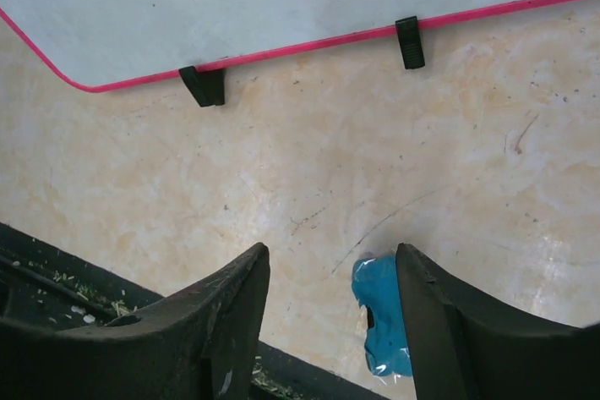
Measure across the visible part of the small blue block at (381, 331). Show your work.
True size ≈ 7.1 cm
Edge pixels: (371, 258), (388, 374)
Apparent size = √((388 − 371)² + (374 − 258)²) = 117 px
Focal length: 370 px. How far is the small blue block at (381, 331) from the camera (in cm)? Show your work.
Distance = focal length × true size ÷ apparent size = 370 × 7.1 ÷ 117 = 22.5 cm
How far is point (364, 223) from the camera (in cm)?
25.2
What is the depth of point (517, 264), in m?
0.224
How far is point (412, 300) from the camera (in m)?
0.116
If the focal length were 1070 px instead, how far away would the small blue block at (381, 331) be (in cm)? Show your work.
Distance = focal length × true size ÷ apparent size = 1070 × 7.1 ÷ 117 = 64.9 cm
